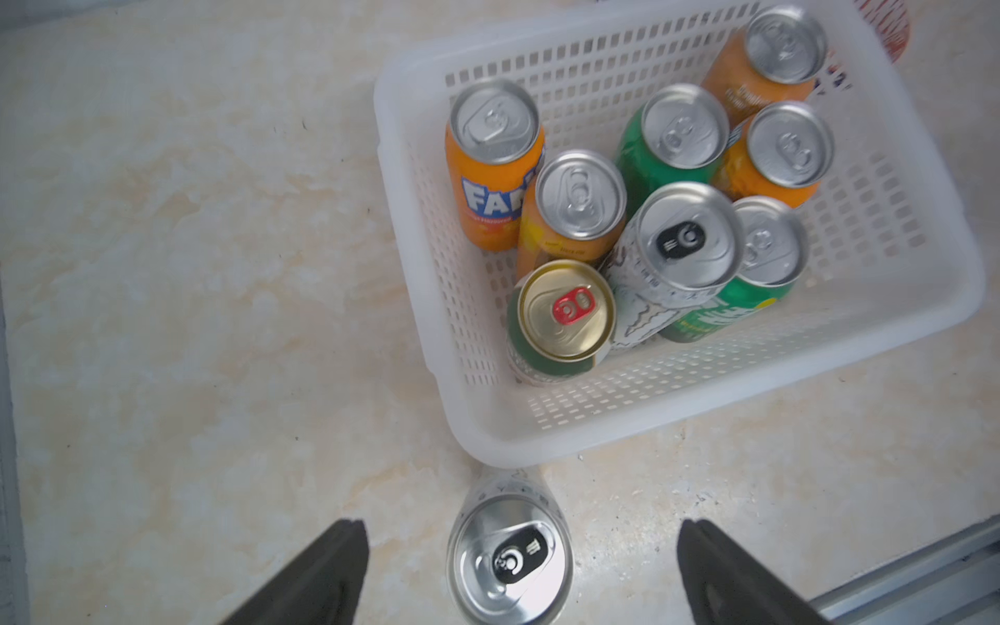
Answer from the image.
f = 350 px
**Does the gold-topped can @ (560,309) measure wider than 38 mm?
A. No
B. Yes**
B.

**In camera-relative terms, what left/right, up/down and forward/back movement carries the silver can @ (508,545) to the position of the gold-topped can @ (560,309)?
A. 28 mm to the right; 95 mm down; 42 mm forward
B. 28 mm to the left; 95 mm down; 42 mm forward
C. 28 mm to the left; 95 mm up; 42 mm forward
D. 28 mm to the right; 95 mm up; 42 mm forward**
D.

